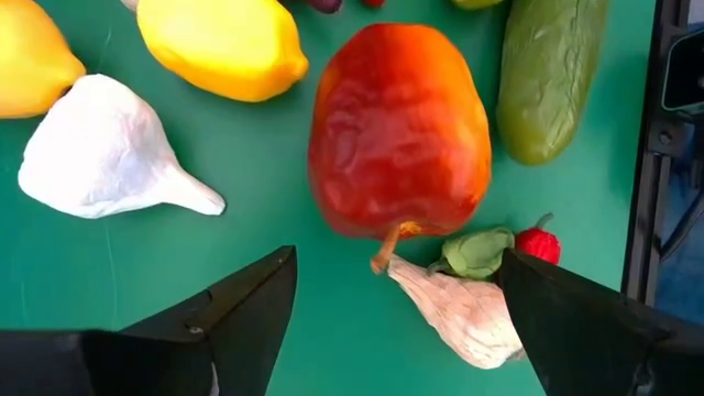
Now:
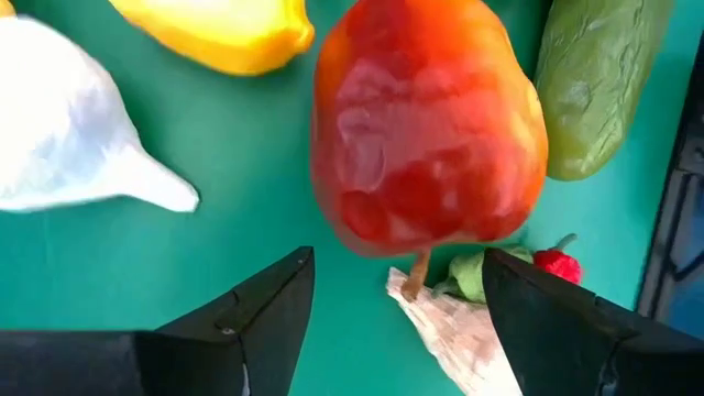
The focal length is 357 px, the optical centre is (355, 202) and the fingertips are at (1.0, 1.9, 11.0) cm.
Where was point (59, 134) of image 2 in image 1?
[122, 154]
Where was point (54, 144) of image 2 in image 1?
[119, 161]
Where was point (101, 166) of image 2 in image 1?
[150, 179]
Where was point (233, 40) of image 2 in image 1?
[245, 74]
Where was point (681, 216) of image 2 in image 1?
[658, 194]
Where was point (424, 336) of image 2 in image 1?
[422, 310]
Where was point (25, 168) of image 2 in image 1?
[100, 181]
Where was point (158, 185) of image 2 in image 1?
[191, 194]
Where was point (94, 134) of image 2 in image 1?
[145, 154]
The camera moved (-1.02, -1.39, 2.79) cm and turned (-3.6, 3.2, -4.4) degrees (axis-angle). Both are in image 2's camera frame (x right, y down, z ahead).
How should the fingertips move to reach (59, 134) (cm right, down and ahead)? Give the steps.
Same point in image 1: (122, 154)
Lens distortion: small
Without the rotation = (122, 154) rotated by (3.6, -3.2, 4.4) degrees = (95, 109)
Parallax in x = 95 - 59 = 36 px
Pixels from centre = 95 - 355 = -260 px
Depth = (focal length * move right - pixels from centre * move ahead) / parallax = (357 * (-1.02) - (-260) * 2.79) / 36 = (-364.14 - (-725.4)) / 36 = 361.26 / 36 = 10.0 cm
Right of the camera = (x - centre x) * depth / focal length = (59 - 355) * 10.0 / 357 = -8.3 cm
Down from the camera = (y - centre y) * depth / focal length = (134 - 202) * 10.0 / 357 = -1.9 cm
From the fingertips = (right, down, depth) - fingertips = (-8.3, -1.9, 10.0) - (1.0, 1.9, 11.0) = (-9.3, -3.8, -1.0) cm
If I closed now, would that point be between the fingertips? no
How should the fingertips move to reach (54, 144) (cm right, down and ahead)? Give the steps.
Same point in image 1: (119, 161)
Lens distortion: small
Without the rotation = (119, 161) rotated by (3.6, -3.2, 4.4) degrees = (91, 116)
Parallax in x = 91 - 54 = 37 px
Pixels from centre = 91 - 355 = -264 px
Depth = (focal length * move right - pixels from centre * move ahead) / parallax = (357 * (-1.02) - (-264) * 2.79) / 37 = (-364.14 - (-736.56)) / 37 = 372.42 / 37 = 10.1 cm
Right of the camera = (x - centre x) * depth / focal length = (54 - 355) * 10.1 / 357 = -8.5 cm
Down from the camera = (y - centre y) * depth / focal length = (144 - 202) * 10.1 / 357 = -1.6 cm
From the fingertips = (right, down, depth) - fingertips = (-8.5, -1.6, 10.1) - (1.0, 1.9, 11.0) = (-9.5, -3.5, -0.9) cm
If I closed now, would that point be between the fingertips? no
